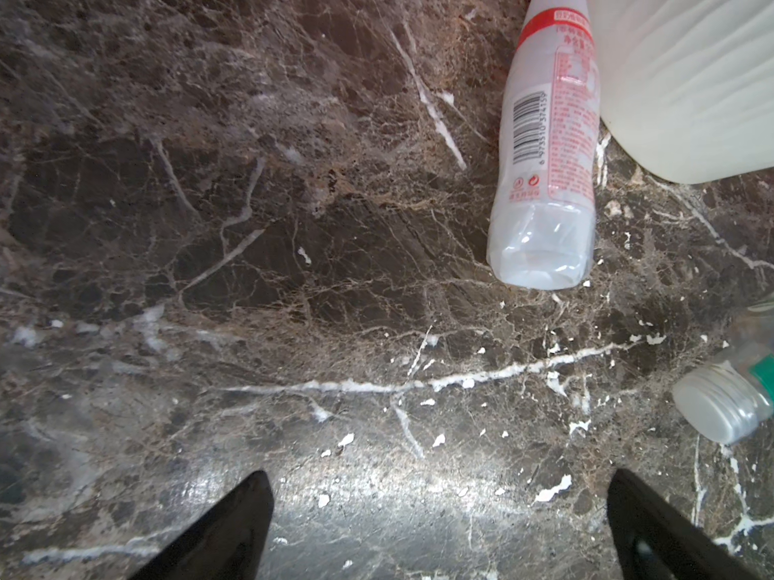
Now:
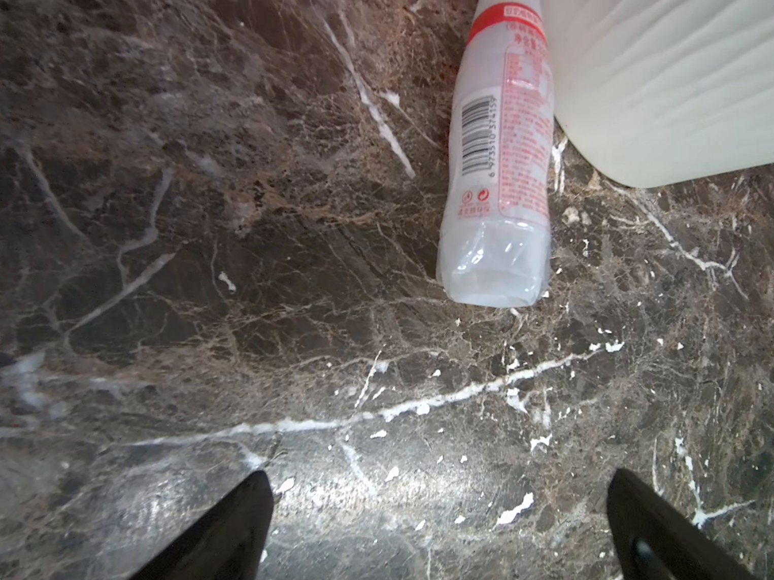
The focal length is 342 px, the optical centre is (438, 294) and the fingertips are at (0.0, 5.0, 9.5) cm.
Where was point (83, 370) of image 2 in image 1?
[191, 323]
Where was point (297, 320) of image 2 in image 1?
[361, 293]
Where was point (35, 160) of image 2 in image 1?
[164, 149]
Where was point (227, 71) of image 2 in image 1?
[310, 76]
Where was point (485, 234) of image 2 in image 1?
[535, 216]
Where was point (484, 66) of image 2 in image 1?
[535, 66]
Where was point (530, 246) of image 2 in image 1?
[577, 227]
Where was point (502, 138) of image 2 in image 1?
[552, 129]
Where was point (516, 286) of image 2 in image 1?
[563, 265]
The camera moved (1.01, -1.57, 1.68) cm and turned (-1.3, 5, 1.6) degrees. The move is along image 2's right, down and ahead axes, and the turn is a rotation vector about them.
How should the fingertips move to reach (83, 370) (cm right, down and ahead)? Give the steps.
In image 1: (191, 323)
Lens distortion: small
Corrected for the turn = (191, 323) rotated by (1.3, -5, -1.6) degrees = (144, 325)
Disparity in x = 144 − 83 = 61 px
Pixels from centre = 144 − 438 = -294 px
Depth = (focal length × move right − pixels from centre × move ahead) / disparity = (342 × 1.01 − (-294) × 1.68) / 61 = (345.42 − (-493.92)) / 61 = 839.34 / 61 = 13.8 cm
Right of the camera ≈ -14.3 cm
Down from the camera ≈ 2.9 cm
Offset = (right, down, depth) − fingertips = (-14.3, 2.9, 13.8) − (0.0, 5.0, 9.5) = (-14.3, -2.1, 4.3) cm
Would closing now pinch that exact spot? no
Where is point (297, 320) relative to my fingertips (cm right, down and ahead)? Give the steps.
In image 1: (361, 293)
Lens distortion: small
Corrected for the turn = (361, 293) rotated by (1.3, -5, -1.6) degrees = (329, 288)
Disparity in x = 329 − 297 = 32 px
Pixels from centre = 329 − 438 = -109 px
Depth = (focal length × move right − pixels from centre × move ahead) / disparity = (342 × 1.01 − (-109) × 1.68) / 32 = (345.42 − (-183.12)) / 32 = 528.54 / 32 = 16.5 cm
Right of the camera = (x − centre x) × depth / focal length = (297 − 438) × 16.5 / 342 = -6.8 cm
Down from the camera = (y − centre y) × depth / focal length = (320 − 294) × 16.5 / 342 = 1.3 cm
Offset = (right, down, depth) − fingertips = (-6.8, 1.3, 16.5) − (0.0, 5.0, 9.5) = (-6.8, -3.7, 7.0) cm
Would closing now pinch that exact spot? no
